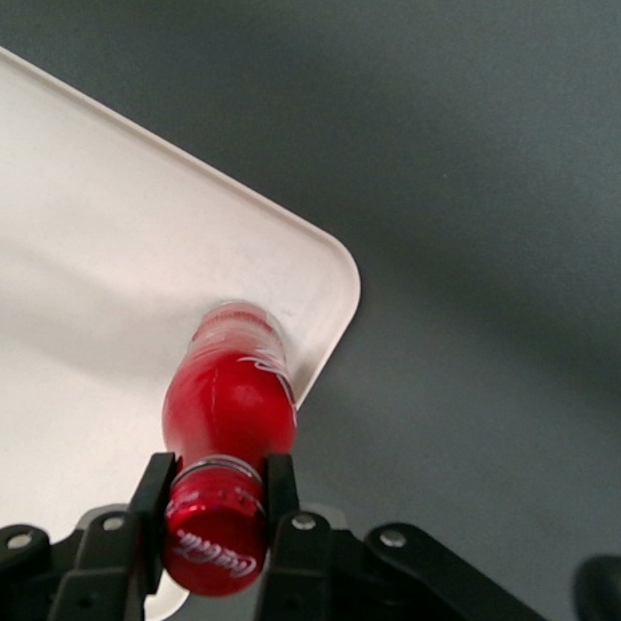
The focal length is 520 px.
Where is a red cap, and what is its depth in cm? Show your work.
Pixel: (215, 545)
Edges: (215, 460), (215, 594)
Size in pixels = 594 - 460 = 134 px
True size ~ 3.0 cm
Depth = focal length * true size / size in pixels = 520 * 3.0 / 134 = 11.6 cm
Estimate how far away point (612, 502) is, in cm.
32.6
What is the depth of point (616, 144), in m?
0.302
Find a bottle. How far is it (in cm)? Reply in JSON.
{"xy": [230, 411], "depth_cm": 15.9}
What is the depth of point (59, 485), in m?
0.311
